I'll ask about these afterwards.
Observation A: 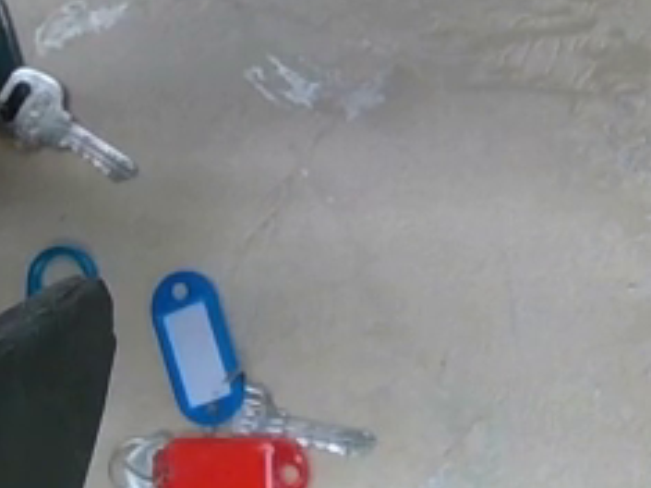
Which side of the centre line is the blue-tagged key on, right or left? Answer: left
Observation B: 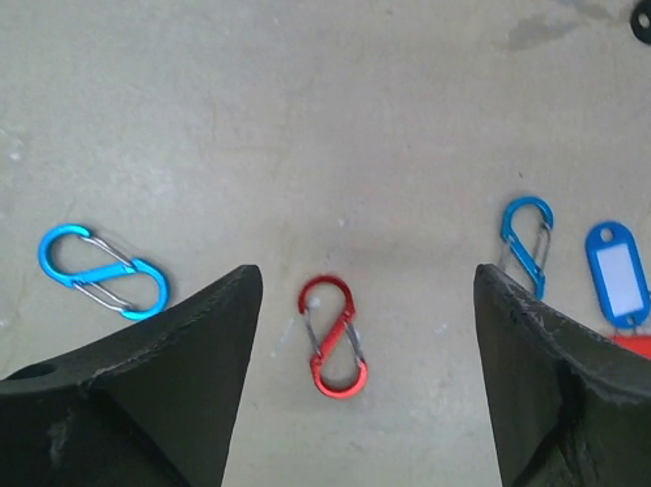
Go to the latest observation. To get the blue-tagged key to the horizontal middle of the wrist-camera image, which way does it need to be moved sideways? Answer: left
